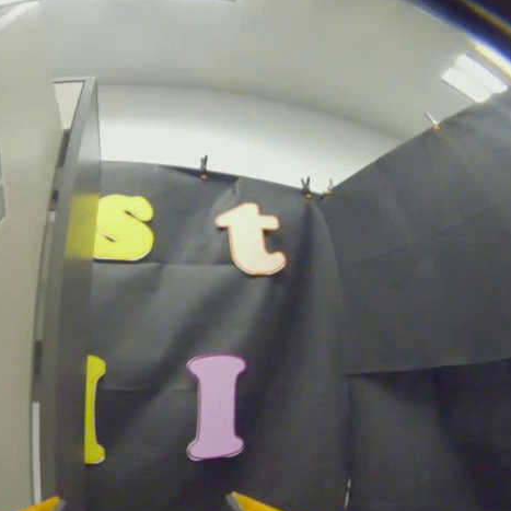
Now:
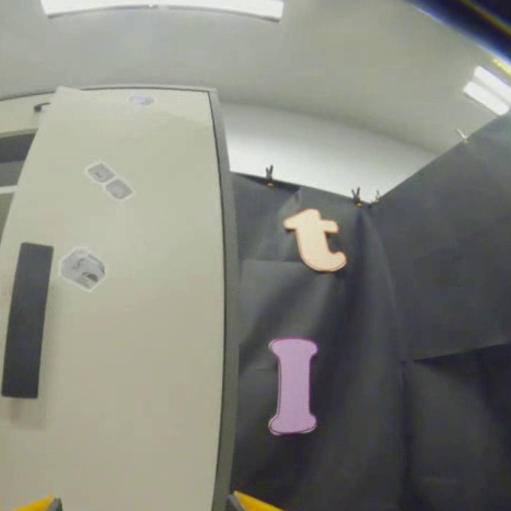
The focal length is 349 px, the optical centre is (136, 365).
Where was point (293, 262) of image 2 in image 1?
[223, 265]
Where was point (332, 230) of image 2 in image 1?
[271, 227]
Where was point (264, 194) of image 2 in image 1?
[195, 187]
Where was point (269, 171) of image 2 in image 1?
[204, 161]
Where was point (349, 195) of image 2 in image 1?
[297, 185]
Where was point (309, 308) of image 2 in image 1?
[239, 316]
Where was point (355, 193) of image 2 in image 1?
[304, 183]
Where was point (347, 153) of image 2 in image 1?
[298, 138]
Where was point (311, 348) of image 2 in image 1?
[238, 365]
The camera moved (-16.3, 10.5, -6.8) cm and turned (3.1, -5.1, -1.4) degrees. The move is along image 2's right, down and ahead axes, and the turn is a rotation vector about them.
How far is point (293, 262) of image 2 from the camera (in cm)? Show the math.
In image 1: (223, 265)
Lens distortion: too large to triangulate
Depth by eye ≈ 94.1 cm
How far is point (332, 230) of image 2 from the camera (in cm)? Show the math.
In image 1: (271, 227)
Lens distortion: too large to triangulate
Depth by eye ≈ 94.9 cm
